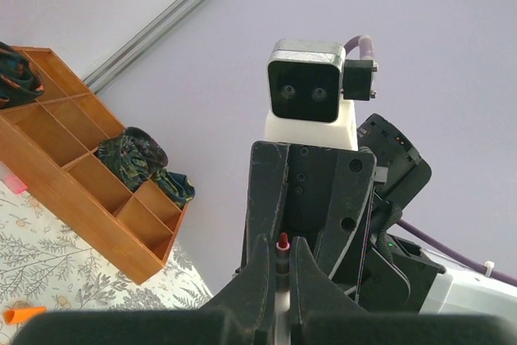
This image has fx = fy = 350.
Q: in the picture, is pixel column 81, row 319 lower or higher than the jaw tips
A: lower
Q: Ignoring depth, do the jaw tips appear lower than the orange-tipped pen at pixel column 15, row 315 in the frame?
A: no
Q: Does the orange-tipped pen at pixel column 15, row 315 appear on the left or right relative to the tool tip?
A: left
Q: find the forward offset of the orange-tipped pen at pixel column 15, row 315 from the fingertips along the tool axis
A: 36 mm
